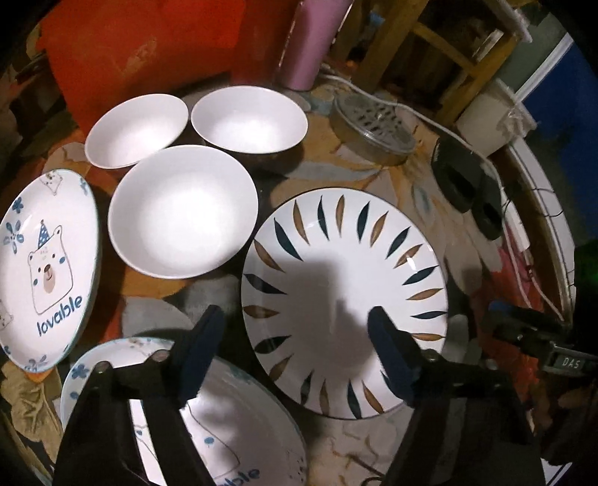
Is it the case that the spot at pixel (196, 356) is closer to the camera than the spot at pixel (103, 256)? Yes.
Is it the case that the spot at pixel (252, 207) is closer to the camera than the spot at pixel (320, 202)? Yes.
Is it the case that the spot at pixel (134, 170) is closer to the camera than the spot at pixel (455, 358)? Yes.
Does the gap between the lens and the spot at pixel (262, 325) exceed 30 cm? No.
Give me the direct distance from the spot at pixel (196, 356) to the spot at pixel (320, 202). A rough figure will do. 17 cm.
